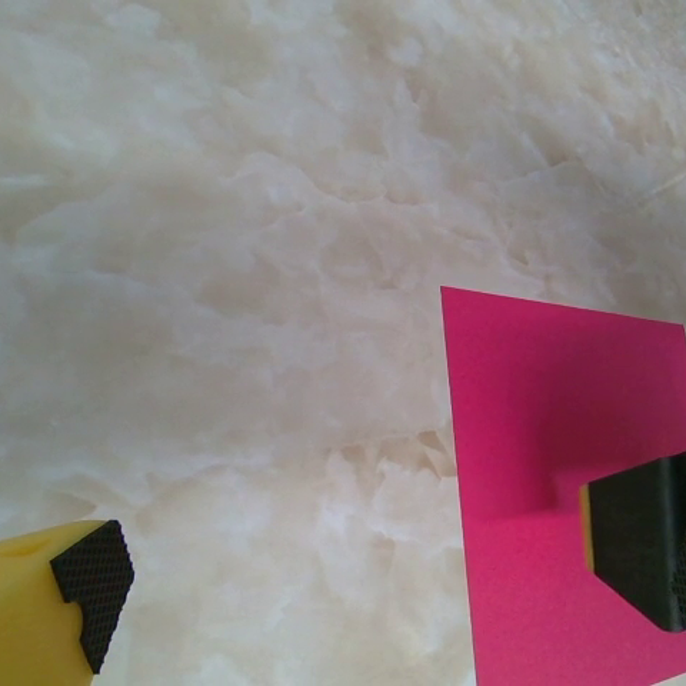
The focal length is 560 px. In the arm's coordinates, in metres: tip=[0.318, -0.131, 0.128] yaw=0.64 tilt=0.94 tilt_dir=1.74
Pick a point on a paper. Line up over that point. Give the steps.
Paper: pixel (549, 416)
Where the gripper would land: (218, 549)
Gap right in the image ≈ 0.154 m
Gap up in the image ≈ 0.065 m
Image right, in the arm's axes = (cos(yaw), sin(yaw)) = (cos(0.64), sin(0.64)) = (0.802, 0.597)
Image up, in the arm's axes = (-sin(yaw), cos(yaw)) = (-0.597, 0.802)
Move = gap right * image right + gap up * image up = 0.154 * (0.802, 0.597) + 0.065 * (-0.597, 0.802) = (0.085, 0.144) m
Target = tip + move = (0.318, -0.131) + (0.085, 0.144) = (0.403, 0.013) m
Length of the move = sqrt(0.085^2 + 0.144^2) = 0.167 m
Lined up before the move (within 0.02 m)? 0.167 >= 0.02, so no
